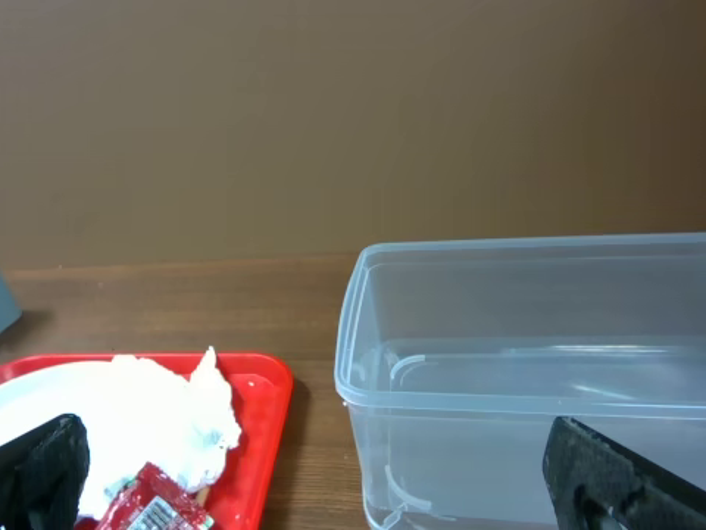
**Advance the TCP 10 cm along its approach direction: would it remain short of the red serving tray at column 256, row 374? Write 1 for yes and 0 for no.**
1

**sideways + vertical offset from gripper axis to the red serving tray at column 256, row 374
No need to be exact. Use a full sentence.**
To center the red serving tray at column 256, row 374 on the tool axis, the gripper moves 5 cm to the left and 19 cm down.

